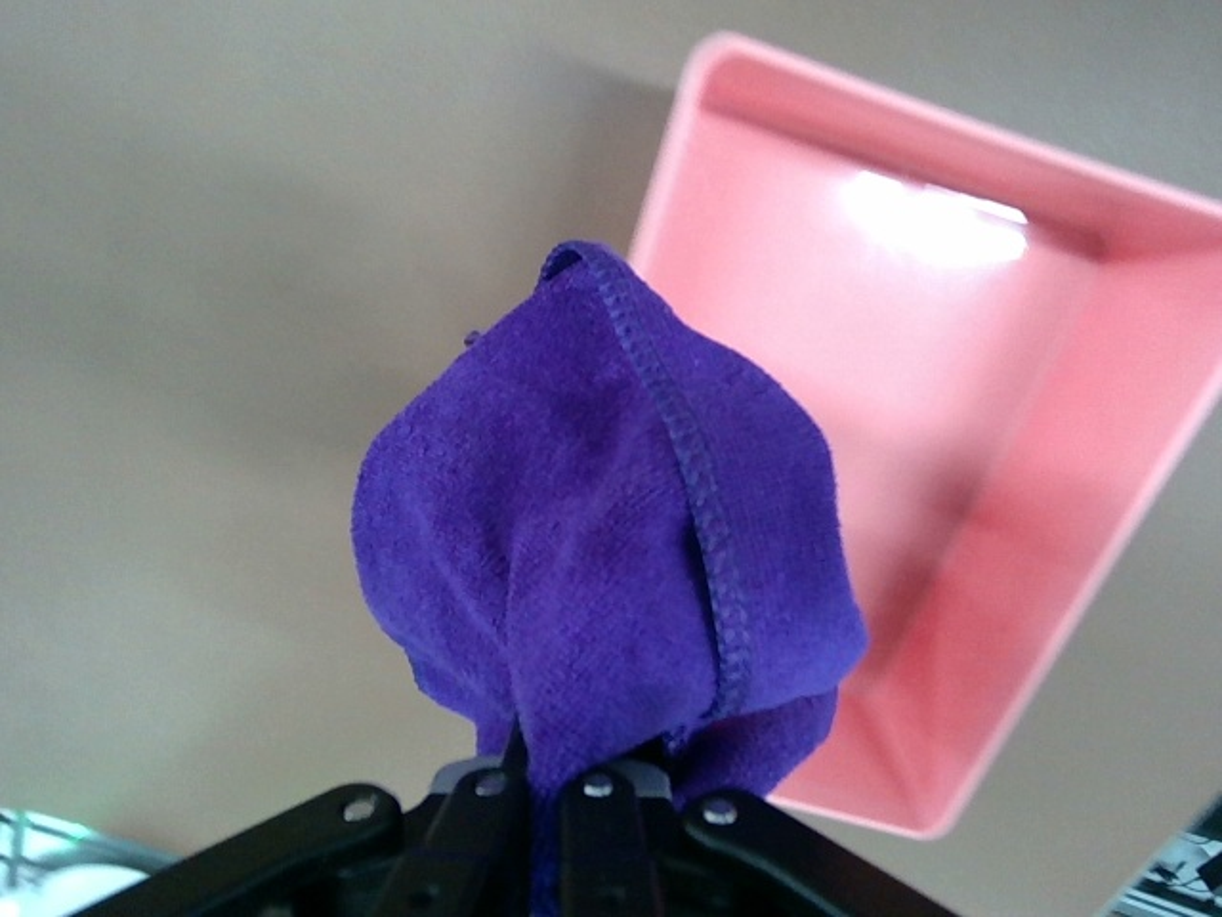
Q1. To pick up the cloth, how wide is it across?
A1. approx. 10.7 centimeters

Q2. Report the point-to-point distance between the cloth near <596, 530> and the pink bin near <986, 306>.
A2. approx. 33.2 centimeters

Q3. Camera distance of the pink bin?
A3. approx. 38.2 centimeters

